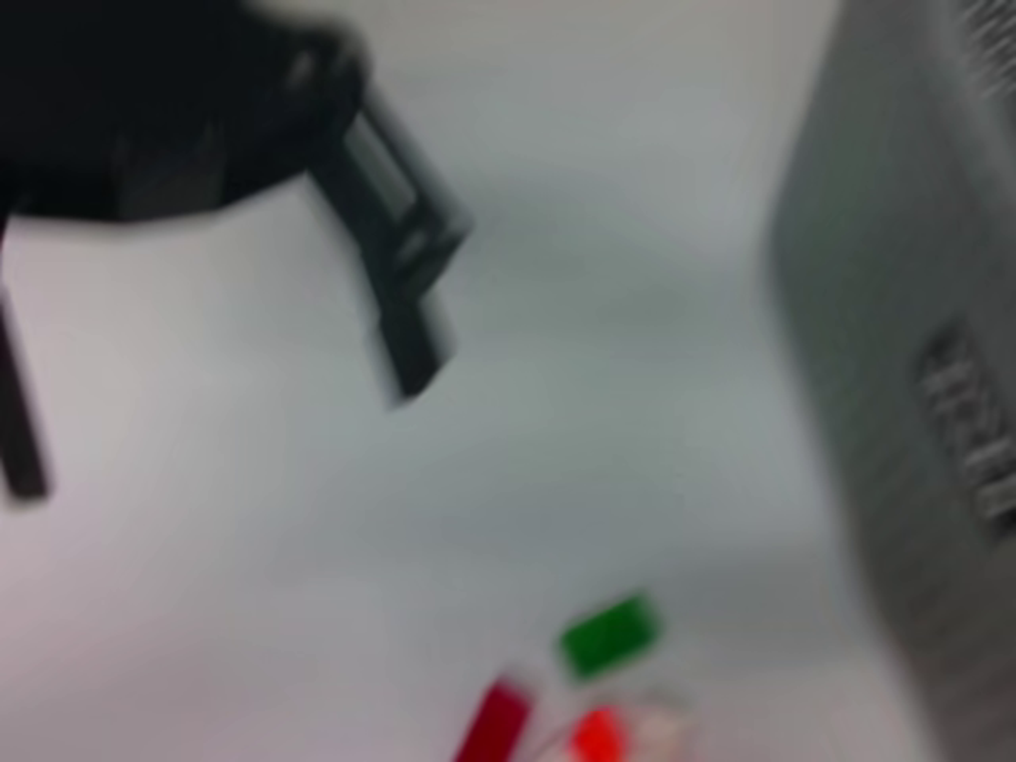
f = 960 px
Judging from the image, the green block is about 4 centimeters long.
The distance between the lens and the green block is 34 centimeters.
